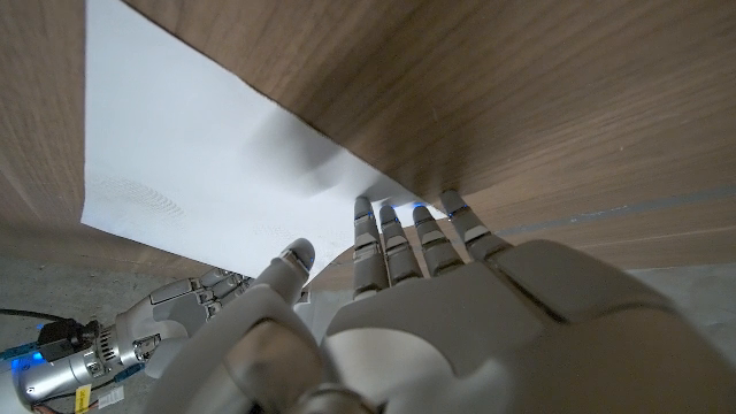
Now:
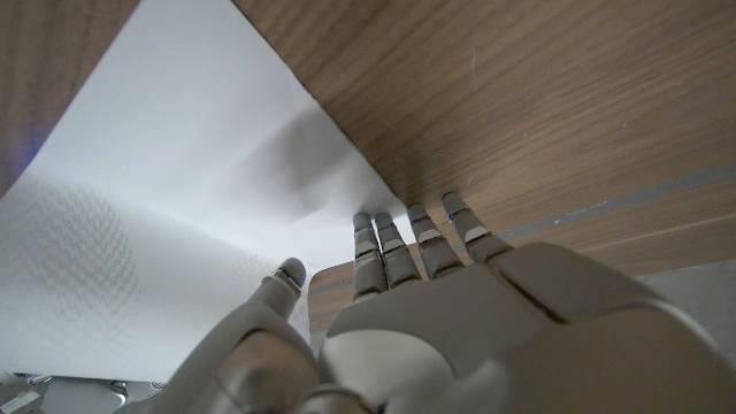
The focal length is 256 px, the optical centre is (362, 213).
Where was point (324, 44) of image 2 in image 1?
[262, 61]
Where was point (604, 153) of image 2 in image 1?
[554, 117]
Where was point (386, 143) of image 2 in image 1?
[341, 124]
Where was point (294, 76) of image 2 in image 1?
[250, 85]
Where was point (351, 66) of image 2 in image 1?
[289, 73]
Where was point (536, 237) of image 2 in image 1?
[513, 188]
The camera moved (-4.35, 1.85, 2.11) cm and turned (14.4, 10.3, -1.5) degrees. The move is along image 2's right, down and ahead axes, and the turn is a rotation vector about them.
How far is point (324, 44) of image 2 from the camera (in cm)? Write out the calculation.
In image 1: (262, 61)
Lens distortion: small, but non-square pixels can throw off triangulation
Depth by eye ~ 7.9 cm
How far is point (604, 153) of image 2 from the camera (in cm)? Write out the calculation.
In image 1: (554, 117)
Lens distortion: small
Corrected for the turn = (554, 117) rotated by (-14.4, -10.3, 1.5) degrees = (484, 195)
Disparity in x = 484 - 604 = -120 px
Pixels from centre = 484 - 362 = 122 px
Depth = (focal length * move right - pixels from centre * move ahead) / disparity = (256 * (-4.35) - 122 * 2.11) / (-120) = (-1113.6 - 257.42) / (-120) = -1371.02 / (-120) = 11.4 cm
